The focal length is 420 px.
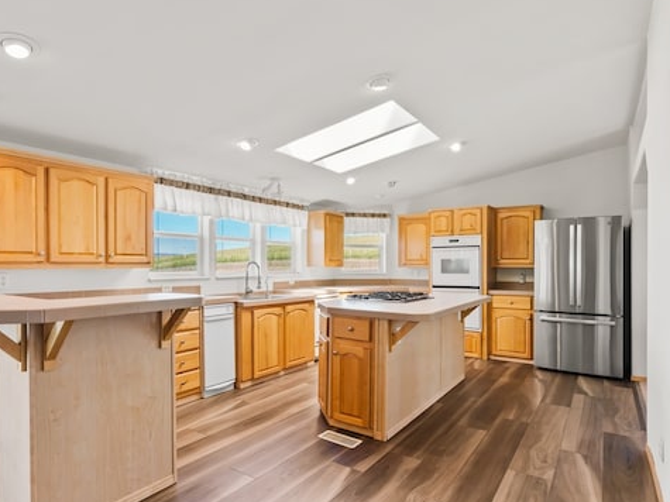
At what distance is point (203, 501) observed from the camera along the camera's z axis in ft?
6.71

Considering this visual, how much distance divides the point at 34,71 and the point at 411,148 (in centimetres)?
324

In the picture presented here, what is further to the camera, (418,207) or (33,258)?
(418,207)

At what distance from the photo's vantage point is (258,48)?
7.08 feet

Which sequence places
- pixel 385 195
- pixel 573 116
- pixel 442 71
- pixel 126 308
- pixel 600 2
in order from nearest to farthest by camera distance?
pixel 126 308
pixel 600 2
pixel 442 71
pixel 573 116
pixel 385 195

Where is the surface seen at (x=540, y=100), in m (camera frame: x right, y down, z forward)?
(1.63, -1.20, 3.56)

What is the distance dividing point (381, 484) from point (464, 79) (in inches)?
101

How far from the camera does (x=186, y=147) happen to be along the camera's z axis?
3364 mm

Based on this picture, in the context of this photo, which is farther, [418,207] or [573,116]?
[418,207]

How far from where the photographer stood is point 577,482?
2385mm

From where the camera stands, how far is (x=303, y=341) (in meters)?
4.66

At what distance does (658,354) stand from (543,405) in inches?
60.7

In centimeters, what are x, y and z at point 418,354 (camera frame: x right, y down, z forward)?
(64, 82, 337)

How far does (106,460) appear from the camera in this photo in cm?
190

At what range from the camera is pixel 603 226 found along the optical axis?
4600 millimetres

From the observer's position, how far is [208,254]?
14.4ft

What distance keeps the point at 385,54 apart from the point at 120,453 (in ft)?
8.29

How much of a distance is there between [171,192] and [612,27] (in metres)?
3.46

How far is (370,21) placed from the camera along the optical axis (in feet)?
6.90

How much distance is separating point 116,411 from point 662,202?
280 centimetres

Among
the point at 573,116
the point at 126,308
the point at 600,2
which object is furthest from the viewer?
the point at 573,116

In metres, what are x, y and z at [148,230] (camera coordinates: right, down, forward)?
(-1.54, -0.17, 3.37)
